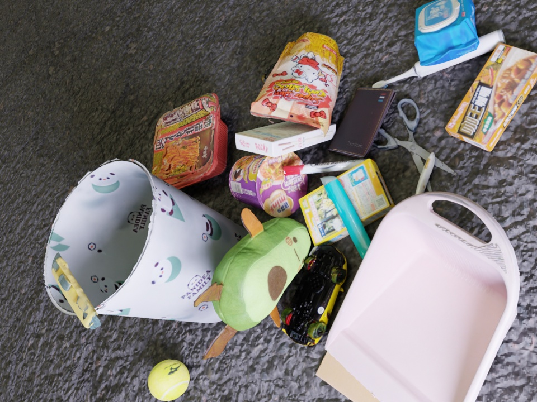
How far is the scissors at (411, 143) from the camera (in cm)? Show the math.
Edge pixels: (408, 98), (452, 175)
Actual span across the view ≈ 13.7 cm
Span in pixels = √((452 - 408)² + (175 - 98)²) = 89 px
Focal length ≈ 510 px
Depth = focal length · actual span / span in pixels = 510 · 13.7 / 89 = 78.5 cm
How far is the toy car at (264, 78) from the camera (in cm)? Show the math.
Edge pixels: (268, 67), (277, 122)
Actual span across the view ≈ 10.6 cm
Span in pixels = √((277 - 268)² + (122 - 67)²) = 56 px
Depth = focal length · actual span / span in pixels = 510 · 10.6 / 56 = 96.5 cm
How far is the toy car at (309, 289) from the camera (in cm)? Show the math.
Edge pixels: (331, 245), (293, 341)
Actual span across the view ≈ 15.6 cm
Span in pixels = √((331 - 293)² + (341 - 245)²) = 103 px
Depth = focal length · actual span / span in pixels = 510 · 15.6 / 103 = 77.2 cm
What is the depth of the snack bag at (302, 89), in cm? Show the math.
Edge pixels: (312, 32), (288, 121)
Actual span across the view ≈ 15.6 cm
Span in pixels = √((312 - 288)² + (121 - 32)²) = 92 px
Depth = focal length · actual span / span in pixels = 510 · 15.6 / 92 = 86.5 cm
